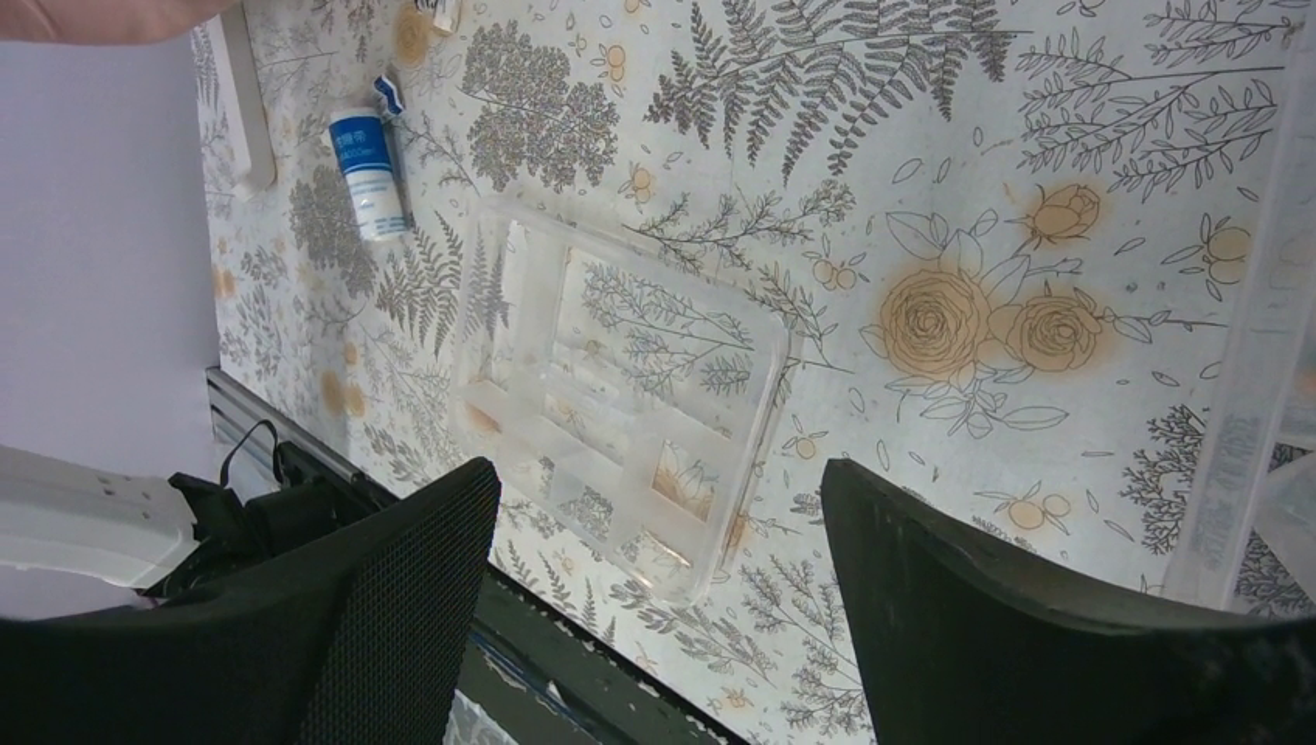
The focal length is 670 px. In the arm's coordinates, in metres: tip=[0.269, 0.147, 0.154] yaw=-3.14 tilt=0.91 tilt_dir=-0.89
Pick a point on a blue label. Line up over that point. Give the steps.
Blue label: pixel (359, 131)
Spot straight below the gripper: (904, 363)
Error right in the picture ≈ -0.345 m
Error up in the picture ≈ 0.118 m
Picture right, in the arm's axes = (cos(yaw), sin(yaw)) = (cos(-3.14), sin(-3.14)) = (-1.000, -0.002)
Picture up, in the arm's axes = (-sin(yaw), cos(yaw)) = (0.002, -1.000)
Move = error right × picture right + error up × picture up = -0.345 × (-1.000, -0.002) + 0.118 × (0.002, -1.000) = (0.345, -0.117) m
New position = tip + move = (0.269, 0.147) + (0.345, -0.117) = (0.614, 0.030) m
Length of the move = √(0.345² + (-0.117)²) = 0.364 m
Lined up before moving (within 0.02 m)? 0.364 ≥ 0.02, so no
